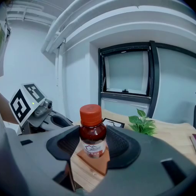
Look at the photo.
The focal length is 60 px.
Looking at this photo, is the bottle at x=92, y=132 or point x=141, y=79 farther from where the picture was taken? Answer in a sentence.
Between point x=141, y=79 and the bottle at x=92, y=132, the one that lies farther from the camera is point x=141, y=79.

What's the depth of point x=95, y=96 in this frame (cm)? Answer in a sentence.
In camera coordinates, point x=95, y=96 has a depth of 106.2 centimetres.

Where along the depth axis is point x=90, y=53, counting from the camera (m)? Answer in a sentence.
From the lens, point x=90, y=53 is about 0.790 metres away.

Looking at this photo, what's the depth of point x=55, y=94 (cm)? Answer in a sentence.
The estimated depth of point x=55, y=94 from the camera is 130.7 centimetres.

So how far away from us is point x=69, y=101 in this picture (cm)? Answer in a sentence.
Looking through the camera, point x=69, y=101 is about 132.4 centimetres away.

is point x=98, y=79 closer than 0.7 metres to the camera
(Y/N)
N

